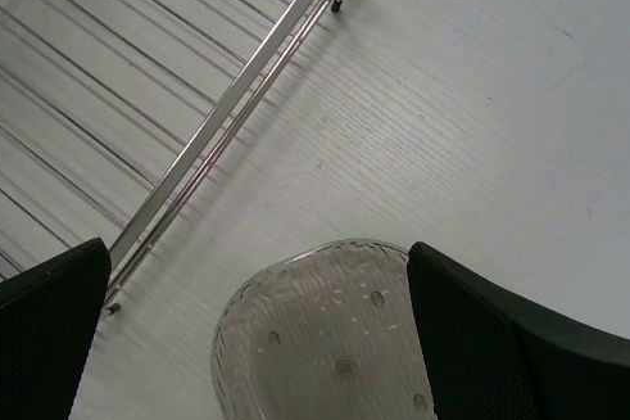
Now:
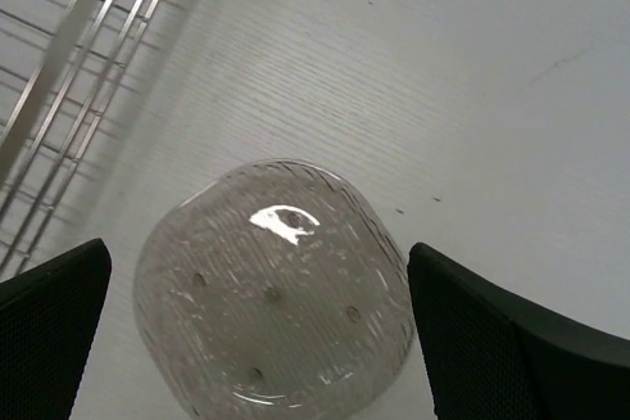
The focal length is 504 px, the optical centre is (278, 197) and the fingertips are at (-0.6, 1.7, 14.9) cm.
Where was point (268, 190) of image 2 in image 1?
[358, 265]
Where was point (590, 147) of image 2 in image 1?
out of view
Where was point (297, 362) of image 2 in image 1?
out of view
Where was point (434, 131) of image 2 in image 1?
[531, 237]
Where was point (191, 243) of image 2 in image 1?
[273, 301]
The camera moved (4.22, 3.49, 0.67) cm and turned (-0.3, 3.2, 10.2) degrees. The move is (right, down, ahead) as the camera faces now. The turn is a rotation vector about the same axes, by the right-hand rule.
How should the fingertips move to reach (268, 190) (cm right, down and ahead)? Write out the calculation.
In image 1: (358, 265)
Lens distortion: small
Without the rotation = (358, 265) rotated by (0.3, -3.2, -10.2) degrees = (340, 249)
Parallax in x = 340 - 268 = 72 px
Pixels from centre = 340 - 278 = 62 px
Depth = (focal length * move right - pixels from centre * move ahead) / parallax = (504 * 4.22 - 62 * 0.67) / 72 = (2126.88 - 41.54) / 72 = 2085.34 / 72 = 29.0 cm
Right of the camera = (x - centre x) * depth / focal length = (268 - 278) * 29.0 / 504 = -0.6 cm
Down from the camera = (y - centre y) * depth / focal length = (190 - 197) * 29.0 / 504 = -0.4 cm
Offset = (right, down, depth) - fingertips = (-0.6, -0.4, 29.0) - (-0.6, 1.7, 14.9) = (0.0, -2.1, 14.1) cm
Is that point where the fingertips would close? no
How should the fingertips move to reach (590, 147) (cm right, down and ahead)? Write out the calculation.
In image 1: out of view, so can't triangulate
Depth ≈ 28.2 cm
Right of the camera ≈ 17.7 cm
Down from the camera ≈ -2.9 cm
Offset = (right, down, depth) - fingertips = (17.7, -2.9, 28.2) - (-0.6, 1.7, 14.9) = (18.3, -4.6, 13.3) cm
Is that point where the fingertips would close? no
